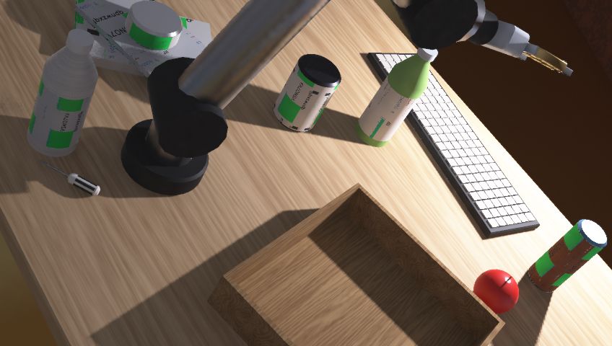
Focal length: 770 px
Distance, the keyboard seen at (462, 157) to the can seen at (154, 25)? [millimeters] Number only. 584
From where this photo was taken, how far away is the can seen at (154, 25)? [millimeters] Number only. 1166
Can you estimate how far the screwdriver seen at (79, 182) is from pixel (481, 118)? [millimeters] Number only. 2593
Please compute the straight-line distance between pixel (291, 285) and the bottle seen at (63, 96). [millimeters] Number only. 378
